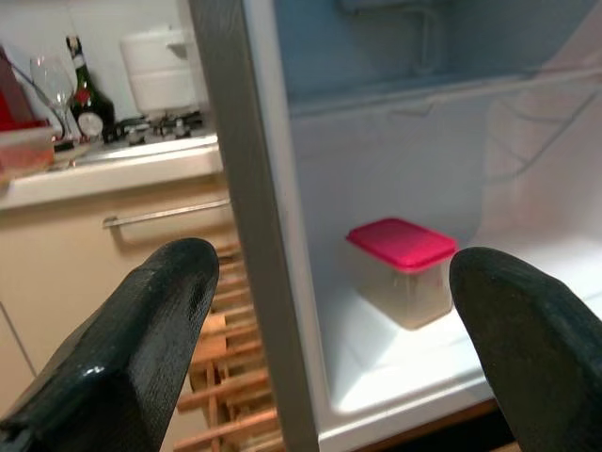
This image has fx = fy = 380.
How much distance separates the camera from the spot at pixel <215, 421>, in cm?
32.6 cm
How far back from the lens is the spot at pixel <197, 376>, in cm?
39.6 cm
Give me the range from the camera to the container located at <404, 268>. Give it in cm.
31.1 cm
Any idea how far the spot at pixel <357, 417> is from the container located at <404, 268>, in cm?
11.8 cm
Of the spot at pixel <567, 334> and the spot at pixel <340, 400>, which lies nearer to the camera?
The spot at pixel <567, 334>
